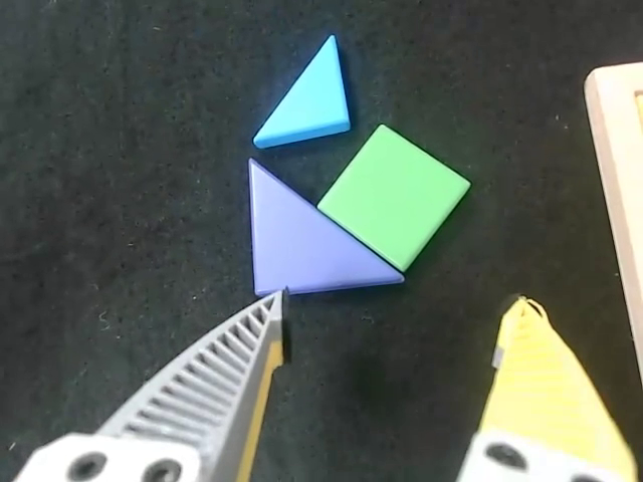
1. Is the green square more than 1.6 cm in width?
yes
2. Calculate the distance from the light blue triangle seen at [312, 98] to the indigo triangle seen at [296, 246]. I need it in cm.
5.1 cm
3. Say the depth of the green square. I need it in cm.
14.0 cm
